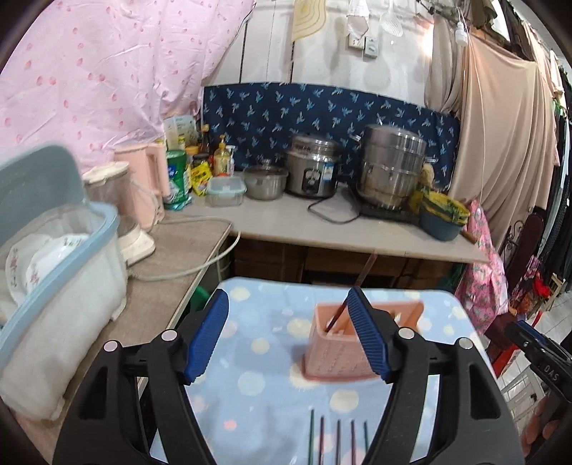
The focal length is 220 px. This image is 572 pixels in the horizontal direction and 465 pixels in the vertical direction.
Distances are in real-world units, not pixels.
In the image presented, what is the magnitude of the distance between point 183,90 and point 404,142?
3.220 feet

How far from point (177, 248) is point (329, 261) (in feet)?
1.785

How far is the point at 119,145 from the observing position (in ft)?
1.716

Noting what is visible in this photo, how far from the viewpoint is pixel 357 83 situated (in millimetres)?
977

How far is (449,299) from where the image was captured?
49.6 cm

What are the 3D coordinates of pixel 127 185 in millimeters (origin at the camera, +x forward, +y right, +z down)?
(442, -404, -119)

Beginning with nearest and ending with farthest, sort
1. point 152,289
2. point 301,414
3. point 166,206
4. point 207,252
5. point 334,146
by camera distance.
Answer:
point 301,414 → point 152,289 → point 207,252 → point 166,206 → point 334,146

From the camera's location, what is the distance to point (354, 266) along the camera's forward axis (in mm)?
824

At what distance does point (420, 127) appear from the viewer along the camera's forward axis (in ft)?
3.116

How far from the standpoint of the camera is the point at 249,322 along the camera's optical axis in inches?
16.72

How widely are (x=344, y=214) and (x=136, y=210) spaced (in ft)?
2.412

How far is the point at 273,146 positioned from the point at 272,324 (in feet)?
3.135

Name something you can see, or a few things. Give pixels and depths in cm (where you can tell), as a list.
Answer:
- rice cooker (311, 172): 86.7 cm
- pink slotted utensil holder (343, 345): 26.1 cm
- kitchen counter (322, 229): 72.7 cm
- pink kettle (143, 182): 50.7 cm
- dark red chopstick (340, 311)
- blue dotted tablecloth (265, 379): 31.4 cm

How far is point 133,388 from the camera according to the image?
5.2 cm

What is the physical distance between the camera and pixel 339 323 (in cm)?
32.1

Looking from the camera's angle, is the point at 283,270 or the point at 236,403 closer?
the point at 236,403

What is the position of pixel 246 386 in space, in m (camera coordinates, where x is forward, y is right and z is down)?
(0.298, -0.067, 0.260)

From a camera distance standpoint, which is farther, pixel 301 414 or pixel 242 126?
pixel 242 126
